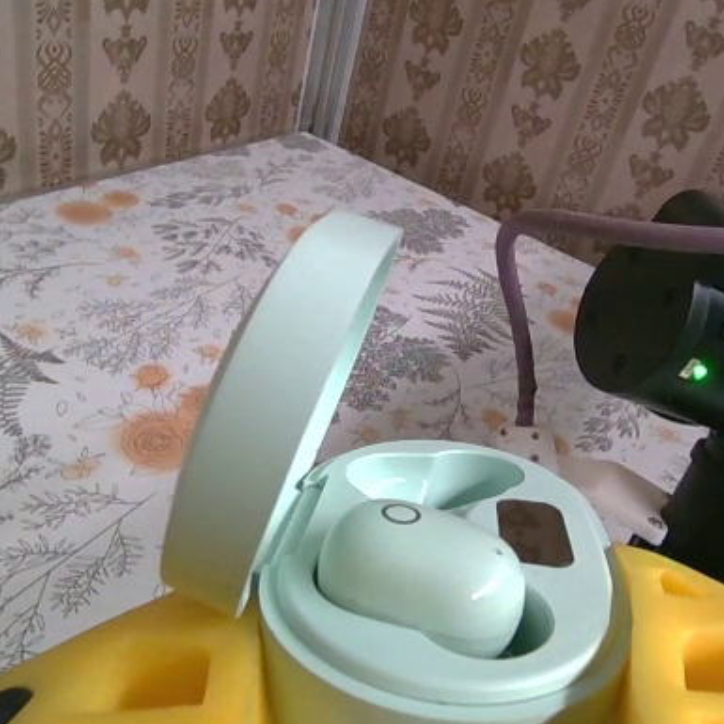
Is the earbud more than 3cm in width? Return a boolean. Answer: false
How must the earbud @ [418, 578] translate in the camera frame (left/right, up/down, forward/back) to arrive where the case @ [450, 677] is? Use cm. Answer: 0.3cm right, then 0.6cm down, then 0.7cm back
